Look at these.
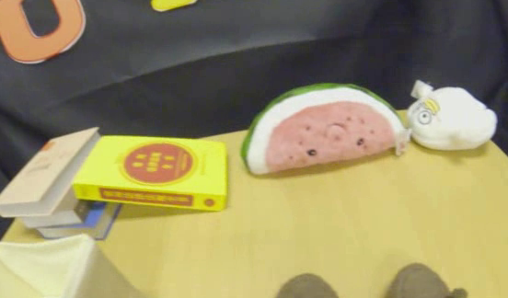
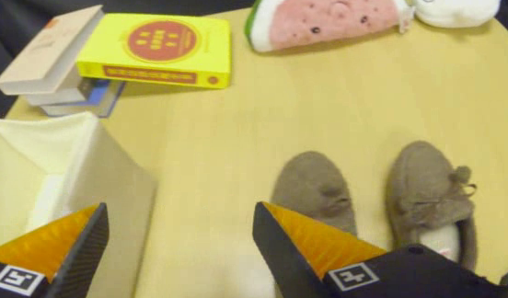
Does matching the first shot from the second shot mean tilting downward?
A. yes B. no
B. no

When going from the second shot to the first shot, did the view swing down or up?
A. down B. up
B. up

